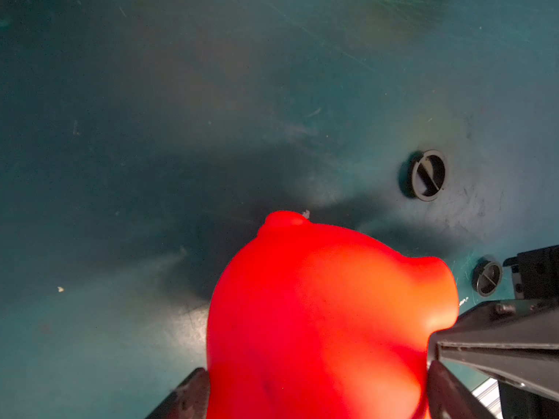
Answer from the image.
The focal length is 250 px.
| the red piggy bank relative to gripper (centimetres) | right by 0 / up by 2 / forward by 0 |
